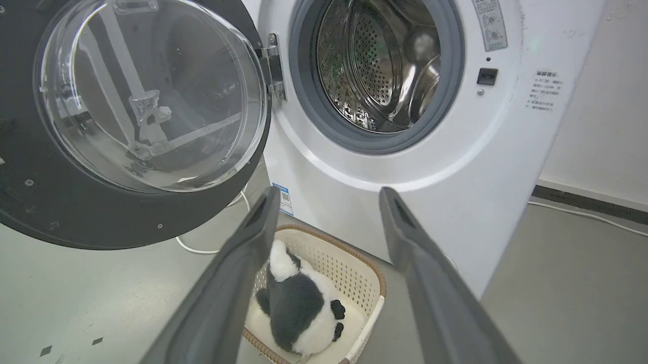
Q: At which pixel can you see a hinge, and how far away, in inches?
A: <273, 66>, 22 in
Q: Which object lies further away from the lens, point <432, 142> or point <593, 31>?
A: Point <432, 142>.
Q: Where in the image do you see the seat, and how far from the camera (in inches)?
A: No seat visible.
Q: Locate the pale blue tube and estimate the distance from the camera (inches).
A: Not in view.
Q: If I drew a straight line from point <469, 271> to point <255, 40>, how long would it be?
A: ~25 in.
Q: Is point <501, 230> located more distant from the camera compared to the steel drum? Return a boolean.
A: False
